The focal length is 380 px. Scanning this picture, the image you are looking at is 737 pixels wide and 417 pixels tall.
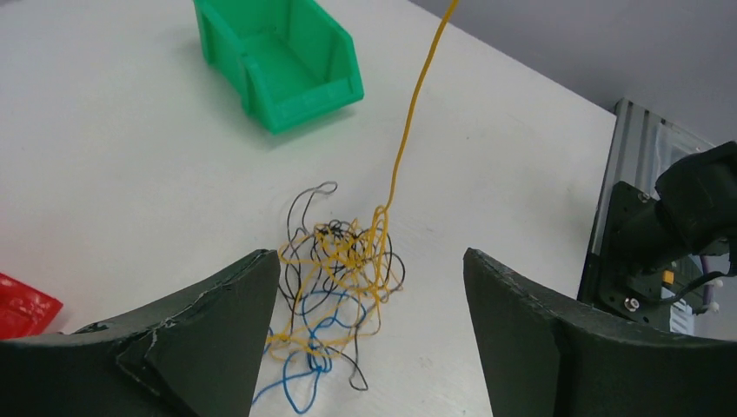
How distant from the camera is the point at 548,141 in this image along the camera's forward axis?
1.685 feet

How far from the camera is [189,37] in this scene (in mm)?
461

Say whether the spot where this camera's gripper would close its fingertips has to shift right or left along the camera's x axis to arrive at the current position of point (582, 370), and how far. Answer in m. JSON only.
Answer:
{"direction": "right", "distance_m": 0.038}

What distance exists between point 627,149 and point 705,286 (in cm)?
21.9

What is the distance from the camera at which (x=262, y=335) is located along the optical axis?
130mm

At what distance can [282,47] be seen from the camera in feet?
1.590

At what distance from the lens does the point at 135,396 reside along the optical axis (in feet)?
0.203

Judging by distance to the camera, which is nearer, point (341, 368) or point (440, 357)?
point (341, 368)

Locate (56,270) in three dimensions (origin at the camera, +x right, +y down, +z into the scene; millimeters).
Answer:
(-248, 46, 292)

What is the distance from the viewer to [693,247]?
0.355m

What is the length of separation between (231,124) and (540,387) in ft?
1.304

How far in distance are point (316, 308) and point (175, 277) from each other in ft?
0.391

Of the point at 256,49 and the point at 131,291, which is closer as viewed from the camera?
the point at 131,291

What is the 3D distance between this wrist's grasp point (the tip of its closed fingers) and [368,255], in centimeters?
21.2

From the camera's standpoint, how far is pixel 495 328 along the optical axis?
0.363ft

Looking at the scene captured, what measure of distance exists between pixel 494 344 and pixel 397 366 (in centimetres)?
22.3

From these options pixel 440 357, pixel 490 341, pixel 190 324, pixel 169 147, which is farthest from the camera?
pixel 169 147

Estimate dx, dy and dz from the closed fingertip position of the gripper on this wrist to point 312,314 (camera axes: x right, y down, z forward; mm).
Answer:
(-50, 68, 171)

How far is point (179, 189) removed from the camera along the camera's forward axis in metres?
0.352

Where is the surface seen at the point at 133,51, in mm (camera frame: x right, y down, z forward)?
(-276, -184, 428)

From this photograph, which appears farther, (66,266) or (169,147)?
(169,147)

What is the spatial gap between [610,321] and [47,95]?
1.628 feet

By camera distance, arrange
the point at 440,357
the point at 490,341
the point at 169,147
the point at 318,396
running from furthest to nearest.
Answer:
the point at 169,147 → the point at 440,357 → the point at 318,396 → the point at 490,341

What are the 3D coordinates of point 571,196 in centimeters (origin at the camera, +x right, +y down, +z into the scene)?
(24.7, -1.9, 46.8)

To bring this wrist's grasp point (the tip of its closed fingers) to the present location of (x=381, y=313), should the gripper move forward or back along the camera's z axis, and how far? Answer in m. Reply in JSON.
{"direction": "forward", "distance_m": 0.186}

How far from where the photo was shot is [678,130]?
605mm

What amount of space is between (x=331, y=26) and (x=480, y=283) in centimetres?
36.7
